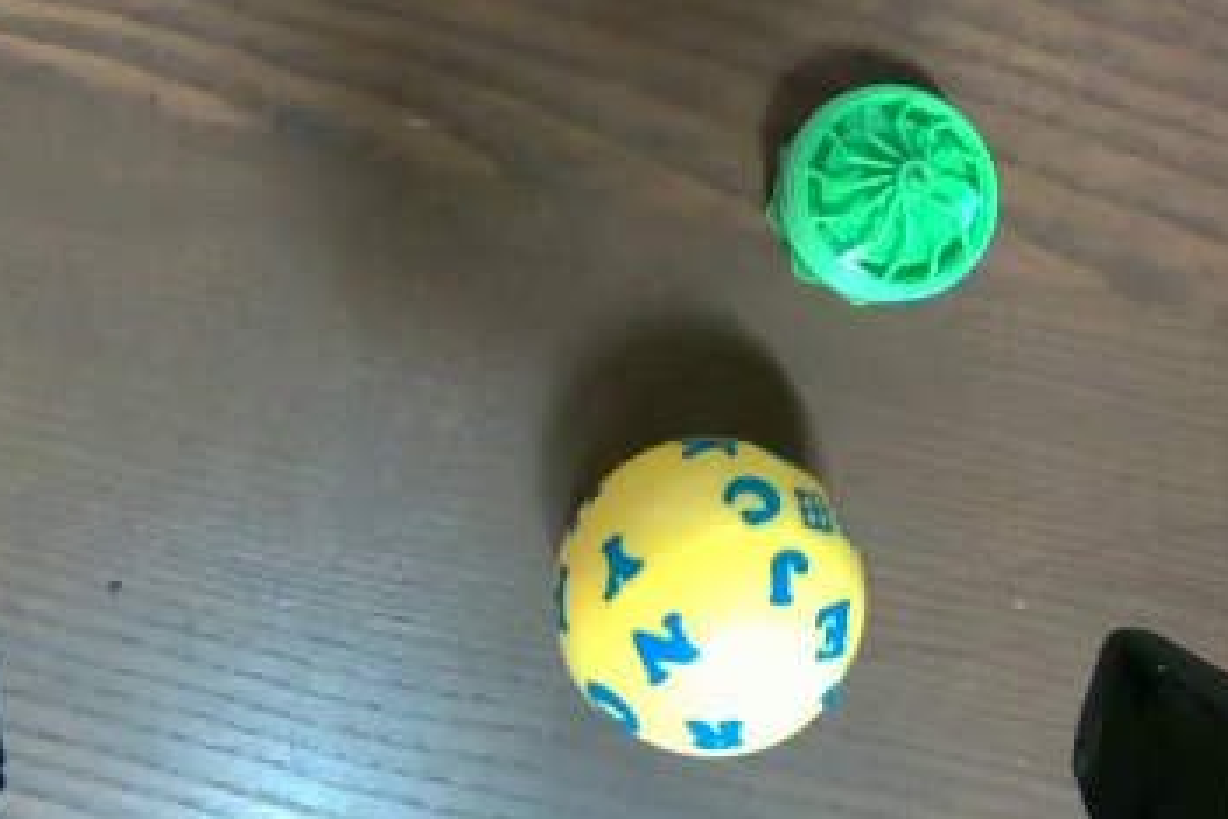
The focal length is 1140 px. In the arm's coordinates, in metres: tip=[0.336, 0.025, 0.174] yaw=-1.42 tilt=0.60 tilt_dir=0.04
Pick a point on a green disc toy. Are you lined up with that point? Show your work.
Green disc toy: at (883, 201)
Going straight down, the gripper lands at: (461, 534)
Offset right in the image ≈ 0.096 m
Offset up in the image ≈ 0.078 m
Image right, in the arm's axes = (cos(yaw), sin(yaw)) = (cos(-1.42), sin(-1.42)) = (0.150, -0.989)
Image up, in the arm's axes = (-sin(yaw), cos(yaw)) = (0.989, 0.150)
Move = offset right × image right + offset up × image up = 0.096 × (0.150, -0.989) + 0.078 × (0.989, 0.150) = (0.092, -0.083) m
New position = tip + move = (0.336, 0.025) + (0.092, -0.083) = (0.428, -0.058) m
Distance to move = √(0.092² + (-0.083)²) = 0.124 m
Lined up (within 0.02 m)? 0.124 ≥ 0.02, so no
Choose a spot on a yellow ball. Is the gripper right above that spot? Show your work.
Yellow ball: at (711, 568)
Going straight down, the gripper lands at: (461, 534)
Offset right in the image ≈ 0.046 m
Offset up in the image ≈ -0.002 m
Image right, in the arm's axes = (cos(yaw), sin(yaw)) = (cos(-1.42), sin(-1.42)) = (0.150, -0.989)
Image up, in the arm's axes = (-sin(yaw), cos(yaw)) = (0.989, 0.150)
Move = offset right × image right + offset up × image up = 0.046 × (0.150, -0.989) + (-0.002) × (0.989, 0.150) = (0.005, -0.046) m
New position = tip + move = (0.336, 0.025) + (0.005, -0.046) = (0.341, -0.021) m
Distance to move = √(0.005² + (-0.046)²) = 0.046 m
Lined up (within 0.02 m)? 0.046 ≥ 0.02, so no
